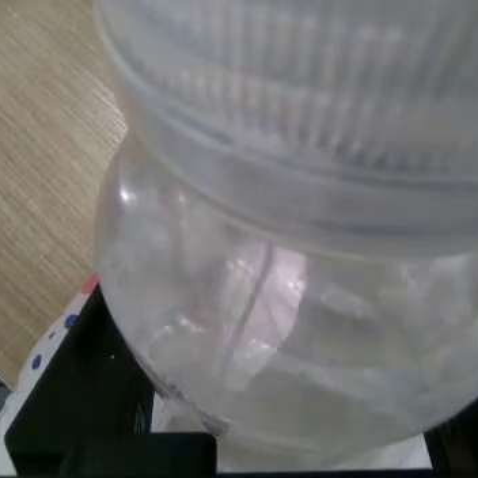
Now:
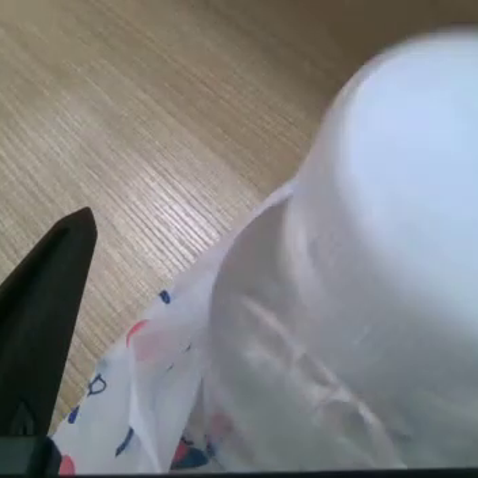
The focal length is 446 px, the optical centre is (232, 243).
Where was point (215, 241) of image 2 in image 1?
hidden
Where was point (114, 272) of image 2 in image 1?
[77, 181]
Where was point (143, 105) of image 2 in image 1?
[88, 19]
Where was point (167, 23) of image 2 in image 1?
out of view
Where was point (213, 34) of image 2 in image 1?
out of view
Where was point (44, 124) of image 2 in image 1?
out of view
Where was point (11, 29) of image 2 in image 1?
out of view
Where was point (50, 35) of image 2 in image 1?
out of view
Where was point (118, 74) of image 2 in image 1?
out of view
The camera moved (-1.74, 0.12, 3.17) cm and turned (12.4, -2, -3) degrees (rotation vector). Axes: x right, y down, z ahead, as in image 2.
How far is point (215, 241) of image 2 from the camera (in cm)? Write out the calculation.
Same point in image 1: hidden, so can't triangulate
Estimated depth: about 19.6 cm
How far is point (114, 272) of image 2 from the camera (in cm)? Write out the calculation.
Same point in image 1: (77, 181)
Lens distortion: small
Corrected for the turn = (77, 181) rotated by (-12.4, 2, 3) degrees = (96, 271)
Disparity in x = 96 - 114 = -18 px
Pixels from centre = 96 - 232 = -136 px
Depth = (focal length * move right - pixels from centre * move ahead) / disparity = (446 * (-1.74) - (-136) * 3.17) / (-18) = (-776.04 - (-431.12)) / (-18) = -344.92 / (-18) = 19.2 cm
